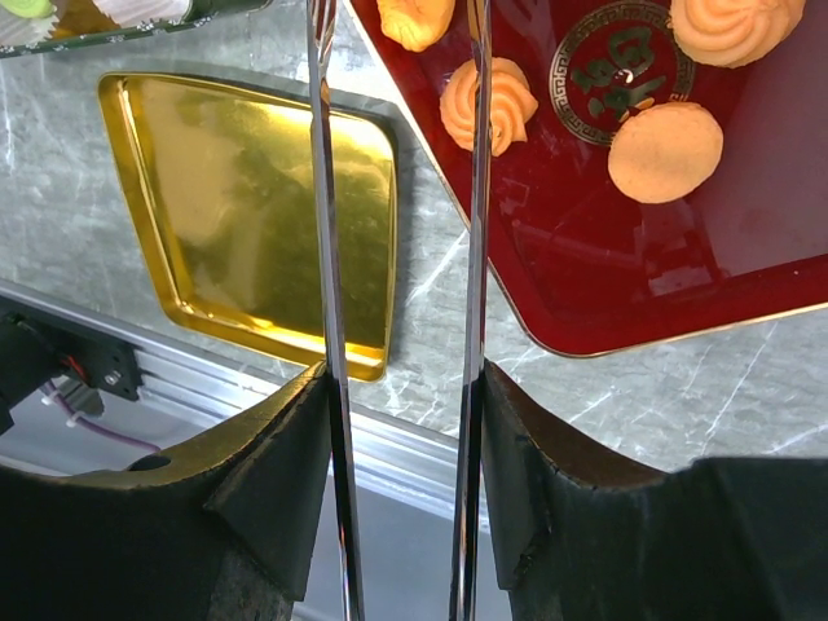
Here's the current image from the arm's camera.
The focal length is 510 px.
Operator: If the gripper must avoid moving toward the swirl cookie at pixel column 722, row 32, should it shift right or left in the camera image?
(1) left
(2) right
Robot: 1
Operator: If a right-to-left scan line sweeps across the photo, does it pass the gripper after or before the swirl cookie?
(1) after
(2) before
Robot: 1
